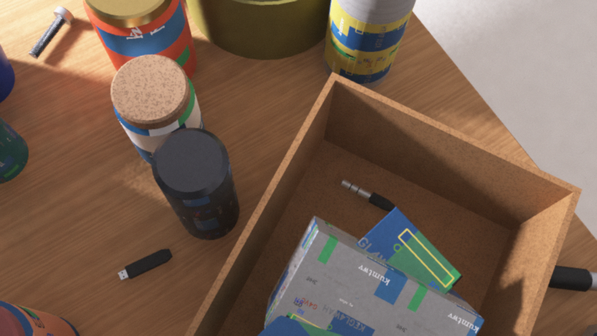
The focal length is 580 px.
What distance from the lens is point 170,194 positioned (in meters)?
0.390

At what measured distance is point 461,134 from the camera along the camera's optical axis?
0.425 m

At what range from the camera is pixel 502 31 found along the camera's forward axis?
156.1cm

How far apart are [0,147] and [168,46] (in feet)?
0.531

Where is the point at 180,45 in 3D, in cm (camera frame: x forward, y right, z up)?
(50.1, -10.2, 10.7)

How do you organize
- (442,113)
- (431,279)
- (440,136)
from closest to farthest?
(431,279) < (440,136) < (442,113)

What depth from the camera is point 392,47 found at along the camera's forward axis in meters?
0.504

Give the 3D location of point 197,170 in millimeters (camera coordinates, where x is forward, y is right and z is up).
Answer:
(393, -69, -2)

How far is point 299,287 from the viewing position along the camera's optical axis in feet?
1.180

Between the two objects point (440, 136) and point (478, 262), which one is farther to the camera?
point (478, 262)

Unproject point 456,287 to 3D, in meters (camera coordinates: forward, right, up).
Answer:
(0.504, 0.138, -0.104)

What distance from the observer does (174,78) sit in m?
0.449

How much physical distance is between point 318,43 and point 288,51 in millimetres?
36

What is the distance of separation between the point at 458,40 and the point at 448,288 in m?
1.281

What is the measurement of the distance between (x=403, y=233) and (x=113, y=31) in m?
0.270

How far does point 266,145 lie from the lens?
54.5 centimetres

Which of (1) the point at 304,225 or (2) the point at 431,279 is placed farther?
(1) the point at 304,225

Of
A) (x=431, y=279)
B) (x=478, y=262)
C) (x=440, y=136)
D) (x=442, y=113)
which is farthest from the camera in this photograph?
(x=442, y=113)

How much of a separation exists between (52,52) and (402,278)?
16.33 inches

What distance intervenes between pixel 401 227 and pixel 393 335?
7.2 cm

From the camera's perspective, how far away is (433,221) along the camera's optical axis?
1.717 ft

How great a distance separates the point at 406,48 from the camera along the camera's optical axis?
58.7cm

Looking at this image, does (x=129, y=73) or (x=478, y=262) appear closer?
(x=129, y=73)
